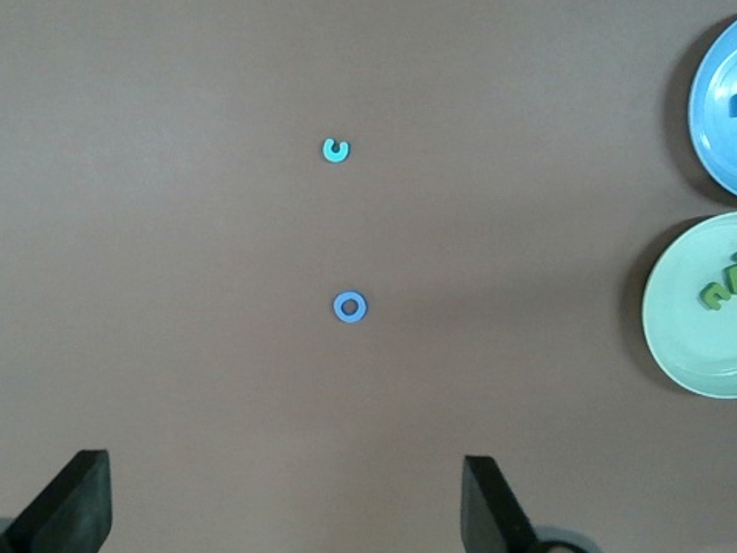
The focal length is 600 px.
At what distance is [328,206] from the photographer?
61.3 cm

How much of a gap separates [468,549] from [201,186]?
0.516m

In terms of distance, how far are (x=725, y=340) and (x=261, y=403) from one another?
1.653 feet

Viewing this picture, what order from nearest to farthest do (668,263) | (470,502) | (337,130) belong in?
(470,502)
(337,130)
(668,263)

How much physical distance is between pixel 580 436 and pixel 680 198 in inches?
10.87

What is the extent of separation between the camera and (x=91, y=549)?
0.135 metres

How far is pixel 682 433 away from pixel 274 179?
52.6cm

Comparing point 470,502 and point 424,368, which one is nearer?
point 470,502

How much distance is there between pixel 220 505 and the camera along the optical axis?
661 millimetres

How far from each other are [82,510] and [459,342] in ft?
1.782

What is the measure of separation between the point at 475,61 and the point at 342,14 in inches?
5.51

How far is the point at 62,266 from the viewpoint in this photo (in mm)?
601

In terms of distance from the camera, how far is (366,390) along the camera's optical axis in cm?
65.2

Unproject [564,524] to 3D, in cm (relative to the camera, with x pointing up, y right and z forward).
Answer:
(-28.0, 22.0, 69.8)

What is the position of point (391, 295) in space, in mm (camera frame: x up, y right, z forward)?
(-20, 23, 635)

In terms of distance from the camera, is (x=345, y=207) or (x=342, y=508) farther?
(x=342, y=508)

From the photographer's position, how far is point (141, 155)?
1.930 feet

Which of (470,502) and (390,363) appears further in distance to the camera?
(390,363)

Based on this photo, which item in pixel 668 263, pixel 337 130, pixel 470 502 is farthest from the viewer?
pixel 668 263

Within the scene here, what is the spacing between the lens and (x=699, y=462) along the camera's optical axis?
2.291ft

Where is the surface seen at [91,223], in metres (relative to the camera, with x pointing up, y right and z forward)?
(0.055, -0.285, 0.596)

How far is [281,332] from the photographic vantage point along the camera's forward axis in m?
0.633

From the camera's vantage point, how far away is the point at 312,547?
679 mm
